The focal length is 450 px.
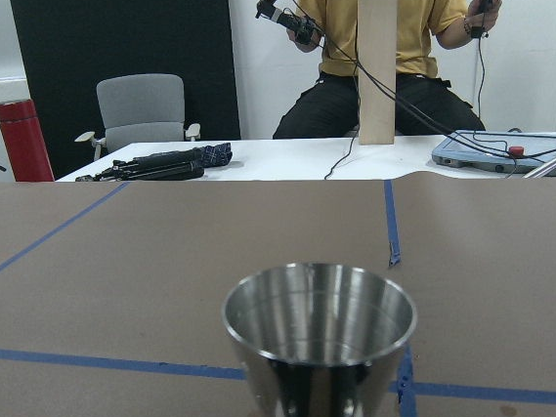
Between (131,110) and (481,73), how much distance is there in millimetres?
1796

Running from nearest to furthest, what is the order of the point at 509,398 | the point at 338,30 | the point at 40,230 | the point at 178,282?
the point at 509,398
the point at 178,282
the point at 40,230
the point at 338,30

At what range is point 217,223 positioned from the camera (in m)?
0.550

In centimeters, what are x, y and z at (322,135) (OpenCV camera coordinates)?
(14.1, -23.0, 142.8)

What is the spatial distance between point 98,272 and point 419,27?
1429mm

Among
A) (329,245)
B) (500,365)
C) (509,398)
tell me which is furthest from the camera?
(329,245)

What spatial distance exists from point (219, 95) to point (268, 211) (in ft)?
6.380

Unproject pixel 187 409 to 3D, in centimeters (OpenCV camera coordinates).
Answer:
(-5.6, 12.5, 28.0)

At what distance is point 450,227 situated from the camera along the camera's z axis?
1.603 ft

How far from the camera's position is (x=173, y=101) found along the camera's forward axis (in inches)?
92.62

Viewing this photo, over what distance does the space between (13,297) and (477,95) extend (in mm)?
2416

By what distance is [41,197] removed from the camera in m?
0.687

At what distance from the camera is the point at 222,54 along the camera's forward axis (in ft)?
7.615

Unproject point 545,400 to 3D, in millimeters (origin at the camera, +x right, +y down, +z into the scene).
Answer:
(158, 113, 264)

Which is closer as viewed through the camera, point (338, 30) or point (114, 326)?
point (114, 326)

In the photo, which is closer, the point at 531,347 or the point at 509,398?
the point at 509,398

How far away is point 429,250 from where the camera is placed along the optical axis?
0.445m

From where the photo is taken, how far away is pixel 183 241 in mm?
507

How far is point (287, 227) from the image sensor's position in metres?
0.522

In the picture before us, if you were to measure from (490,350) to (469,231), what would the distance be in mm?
191

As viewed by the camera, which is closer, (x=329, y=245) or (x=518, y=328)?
(x=518, y=328)

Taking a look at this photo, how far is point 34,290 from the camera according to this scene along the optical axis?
0.430 metres

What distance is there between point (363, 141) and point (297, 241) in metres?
0.806
